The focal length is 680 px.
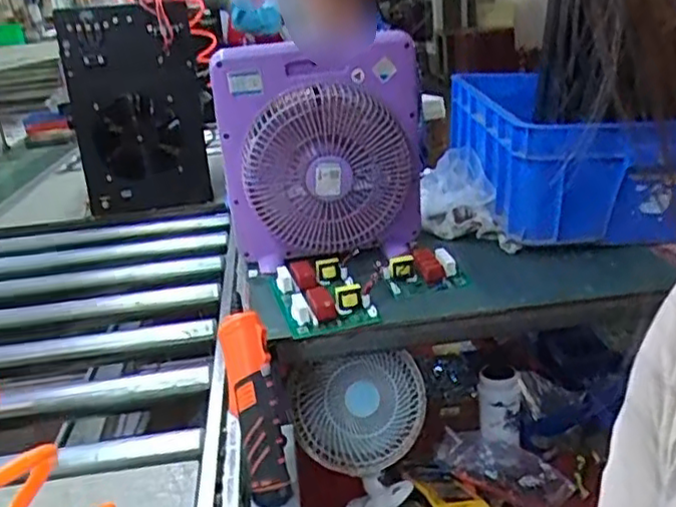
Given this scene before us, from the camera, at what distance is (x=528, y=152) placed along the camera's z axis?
3.376ft

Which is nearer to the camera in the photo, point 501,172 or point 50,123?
point 501,172

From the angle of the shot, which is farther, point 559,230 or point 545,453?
point 545,453

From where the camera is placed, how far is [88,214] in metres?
1.483

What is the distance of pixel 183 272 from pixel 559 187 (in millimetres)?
669

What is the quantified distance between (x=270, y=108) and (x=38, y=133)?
55.76 inches

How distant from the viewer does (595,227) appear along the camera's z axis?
3.481 feet

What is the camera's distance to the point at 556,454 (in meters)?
1.229

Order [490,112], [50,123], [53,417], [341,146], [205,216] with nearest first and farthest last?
[53,417] → [341,146] → [490,112] → [205,216] → [50,123]

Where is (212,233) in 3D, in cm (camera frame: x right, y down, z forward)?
(-26.3, -4.1, 142.2)

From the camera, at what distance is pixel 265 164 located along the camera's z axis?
39.92 inches

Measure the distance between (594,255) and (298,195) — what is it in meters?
0.465

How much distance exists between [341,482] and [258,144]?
559 mm

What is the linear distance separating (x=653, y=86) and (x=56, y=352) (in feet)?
3.142

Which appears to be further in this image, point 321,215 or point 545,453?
point 545,453

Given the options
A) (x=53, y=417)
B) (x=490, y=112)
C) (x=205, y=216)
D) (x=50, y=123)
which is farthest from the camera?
(x=50, y=123)

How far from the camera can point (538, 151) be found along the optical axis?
1028 millimetres

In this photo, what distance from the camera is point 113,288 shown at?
1.194 m

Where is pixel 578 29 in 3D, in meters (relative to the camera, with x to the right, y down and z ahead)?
(0.365, -0.340, 1.034)

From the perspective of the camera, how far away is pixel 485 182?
1.252 meters

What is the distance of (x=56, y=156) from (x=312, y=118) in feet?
4.480

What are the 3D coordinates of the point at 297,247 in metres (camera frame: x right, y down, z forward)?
(-0.064, -0.009, 1.076)

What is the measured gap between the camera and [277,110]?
102.9cm
